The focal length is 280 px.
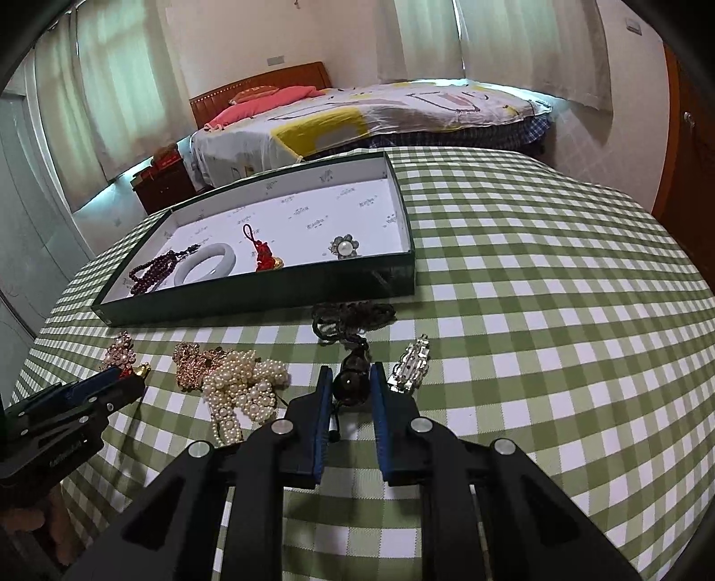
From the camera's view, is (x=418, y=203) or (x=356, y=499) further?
(x=418, y=203)

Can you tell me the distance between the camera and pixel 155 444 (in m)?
0.13

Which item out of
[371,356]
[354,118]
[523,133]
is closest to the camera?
[371,356]

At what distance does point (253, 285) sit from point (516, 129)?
1.25 m

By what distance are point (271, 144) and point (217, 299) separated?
0.44 m

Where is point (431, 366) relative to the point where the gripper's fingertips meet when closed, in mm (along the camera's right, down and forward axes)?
(42, -5, 10)

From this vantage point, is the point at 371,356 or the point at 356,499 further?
the point at 371,356

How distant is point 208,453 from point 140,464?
0.13 metres

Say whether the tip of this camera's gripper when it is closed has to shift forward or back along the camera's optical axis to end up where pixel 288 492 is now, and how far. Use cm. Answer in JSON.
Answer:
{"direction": "back", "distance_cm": 2.4}

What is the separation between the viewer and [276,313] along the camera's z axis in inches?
7.39

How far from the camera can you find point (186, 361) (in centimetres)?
16.9

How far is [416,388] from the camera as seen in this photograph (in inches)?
5.23

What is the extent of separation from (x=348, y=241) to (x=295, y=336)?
0.272 ft

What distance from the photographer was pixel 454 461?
61 mm

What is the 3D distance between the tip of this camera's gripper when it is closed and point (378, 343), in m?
0.04

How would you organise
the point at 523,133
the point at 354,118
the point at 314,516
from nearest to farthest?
the point at 314,516
the point at 354,118
the point at 523,133

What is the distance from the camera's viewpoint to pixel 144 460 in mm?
119

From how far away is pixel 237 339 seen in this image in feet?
0.58

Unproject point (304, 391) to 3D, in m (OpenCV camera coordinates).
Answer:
(-0.025, 0.046, 0.143)

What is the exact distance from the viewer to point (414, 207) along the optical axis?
25.5cm

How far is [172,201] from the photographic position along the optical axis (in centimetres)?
172.4

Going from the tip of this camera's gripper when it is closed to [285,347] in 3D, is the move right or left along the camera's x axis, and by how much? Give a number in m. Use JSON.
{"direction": "left", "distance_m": 0.041}

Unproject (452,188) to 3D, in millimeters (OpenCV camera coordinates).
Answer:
(117, -135, 276)

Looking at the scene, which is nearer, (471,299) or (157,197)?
(471,299)

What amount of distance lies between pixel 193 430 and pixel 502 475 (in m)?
0.16

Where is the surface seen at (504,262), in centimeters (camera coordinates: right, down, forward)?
(11.7, -3.4, 18.2)

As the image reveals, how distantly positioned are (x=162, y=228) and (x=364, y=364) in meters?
0.37
